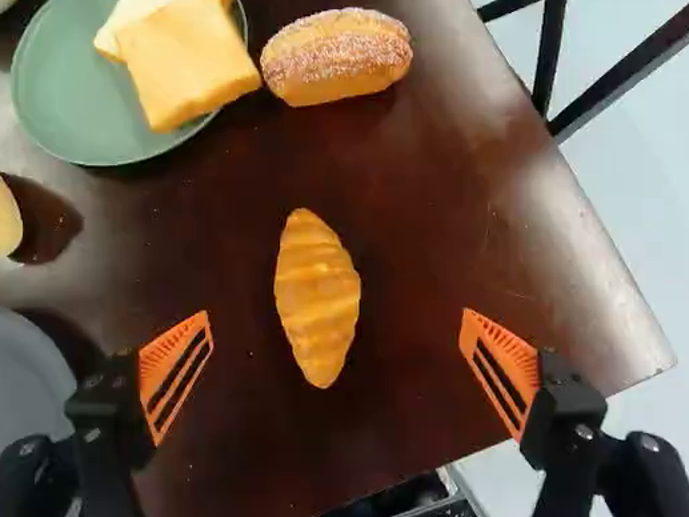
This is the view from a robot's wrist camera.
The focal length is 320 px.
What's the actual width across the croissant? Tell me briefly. 65 millimeters or so.
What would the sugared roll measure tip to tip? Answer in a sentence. I make the sugared roll about 133 millimeters.
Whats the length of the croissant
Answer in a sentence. I make the croissant about 133 millimeters.
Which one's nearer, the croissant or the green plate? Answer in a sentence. The croissant is nearer the lens.
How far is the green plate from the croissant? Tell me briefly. Straight line: 350 millimeters.
